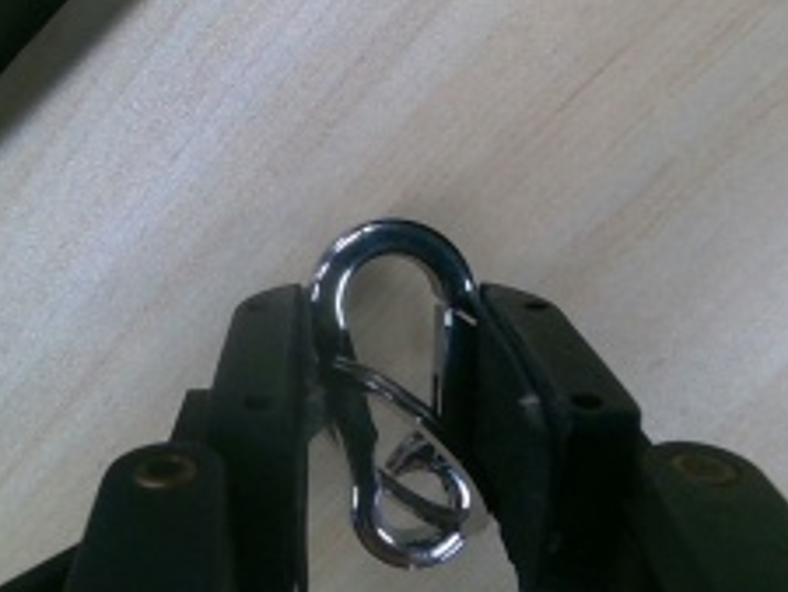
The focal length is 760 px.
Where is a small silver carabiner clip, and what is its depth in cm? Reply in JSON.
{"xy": [418, 544], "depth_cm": 9.8}
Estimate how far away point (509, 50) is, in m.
0.120
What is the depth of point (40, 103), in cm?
12.0
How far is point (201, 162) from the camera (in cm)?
12.1
